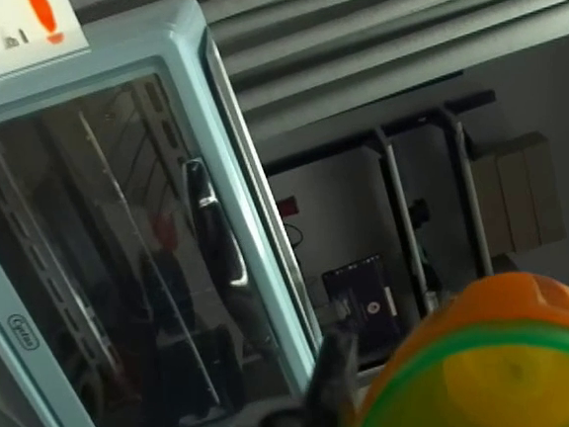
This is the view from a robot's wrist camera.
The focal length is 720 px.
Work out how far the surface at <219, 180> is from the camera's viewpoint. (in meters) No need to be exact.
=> roughly 0.4 m
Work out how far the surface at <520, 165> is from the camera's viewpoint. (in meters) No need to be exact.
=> roughly 2.5 m
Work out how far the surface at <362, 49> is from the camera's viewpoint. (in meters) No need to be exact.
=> roughly 1.9 m
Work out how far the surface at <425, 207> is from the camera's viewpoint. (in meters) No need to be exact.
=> roughly 2.7 m
